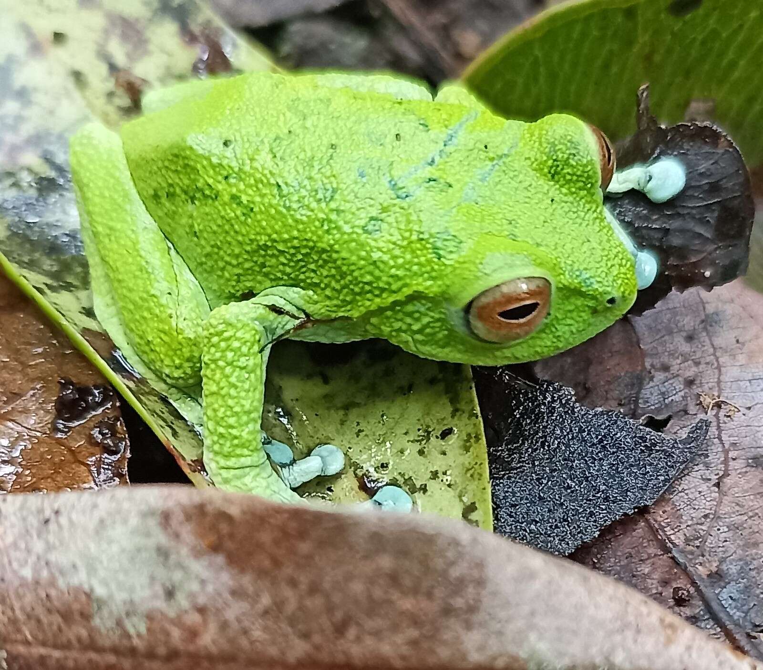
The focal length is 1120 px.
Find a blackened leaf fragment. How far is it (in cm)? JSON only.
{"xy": [569, 462], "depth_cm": 10.3}
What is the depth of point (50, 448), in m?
0.098
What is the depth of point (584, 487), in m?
0.102
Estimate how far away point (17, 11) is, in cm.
10.5
